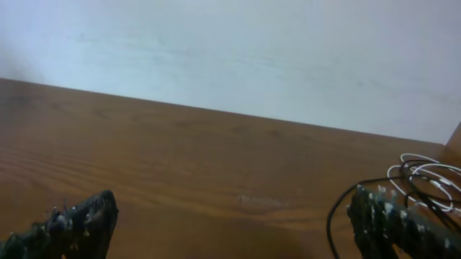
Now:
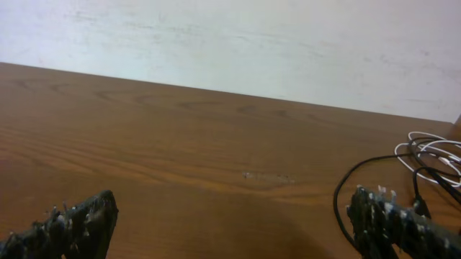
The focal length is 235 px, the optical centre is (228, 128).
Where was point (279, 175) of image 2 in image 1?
[273, 198]
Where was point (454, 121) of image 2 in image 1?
[445, 143]
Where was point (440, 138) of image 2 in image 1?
[432, 160]
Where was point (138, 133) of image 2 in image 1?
[136, 154]
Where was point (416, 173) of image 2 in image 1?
[408, 196]
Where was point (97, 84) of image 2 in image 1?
[96, 102]
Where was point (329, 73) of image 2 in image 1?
[323, 94]
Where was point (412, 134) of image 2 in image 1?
[404, 156]
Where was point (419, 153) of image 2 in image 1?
[411, 176]
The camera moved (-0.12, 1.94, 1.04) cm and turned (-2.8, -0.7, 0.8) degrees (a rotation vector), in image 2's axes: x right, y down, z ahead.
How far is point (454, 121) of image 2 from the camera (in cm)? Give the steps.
In image 1: (445, 143)
Lens distortion: small
With the camera's turn undone = (445, 143) rotated by (2.8, 0.7, -0.8) degrees = (450, 129)
Disparity in y = 129 - 121 = 8 px, too small to triangulate
Estimated depth ≈ 60.4 cm
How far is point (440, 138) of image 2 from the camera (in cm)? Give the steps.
In image 1: (432, 160)
Lens distortion: small
With the camera's turn undone = (432, 160) rotated by (2.8, 0.7, -0.8) degrees = (436, 146)
Disparity in y = 146 - 138 = 8 px, too small to triangulate
Estimated depth ≈ 52.5 cm
